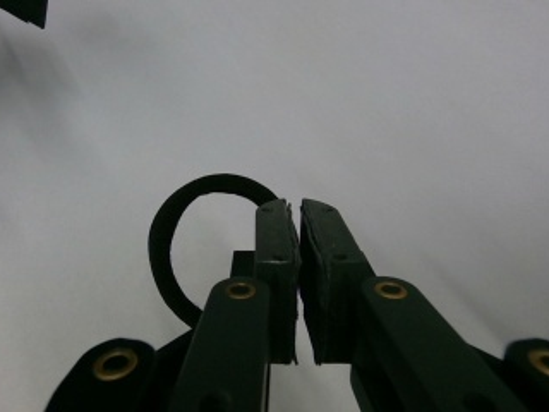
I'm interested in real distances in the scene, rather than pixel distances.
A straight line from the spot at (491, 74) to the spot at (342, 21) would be 0.102 meters long.
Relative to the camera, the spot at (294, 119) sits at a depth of 0.216 meters.
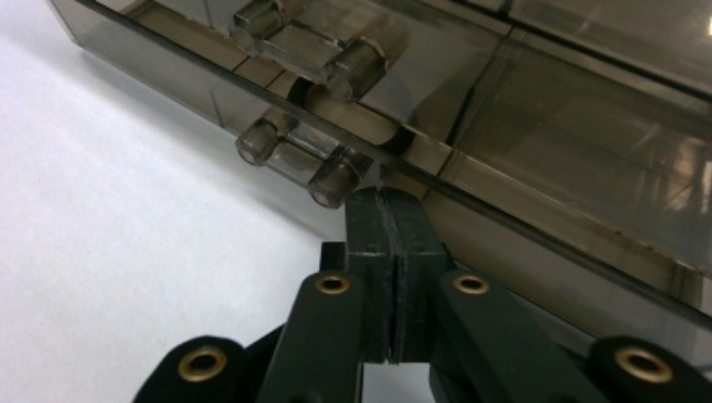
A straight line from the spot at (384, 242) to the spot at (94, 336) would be 0.084 meters long.
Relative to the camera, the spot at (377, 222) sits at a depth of 0.082 meters.
